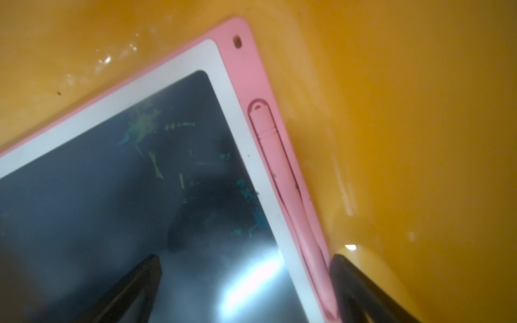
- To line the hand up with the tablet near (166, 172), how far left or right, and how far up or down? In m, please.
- 0.043 m left, 0.042 m up
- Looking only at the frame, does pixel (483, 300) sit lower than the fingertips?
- yes
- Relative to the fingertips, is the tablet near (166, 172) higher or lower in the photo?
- higher
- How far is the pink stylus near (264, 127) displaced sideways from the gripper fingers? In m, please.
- 0.007 m right
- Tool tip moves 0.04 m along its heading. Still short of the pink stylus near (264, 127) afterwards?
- no
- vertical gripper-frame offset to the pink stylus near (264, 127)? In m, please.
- 0.064 m up
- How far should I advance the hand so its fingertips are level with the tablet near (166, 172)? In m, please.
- 0.017 m
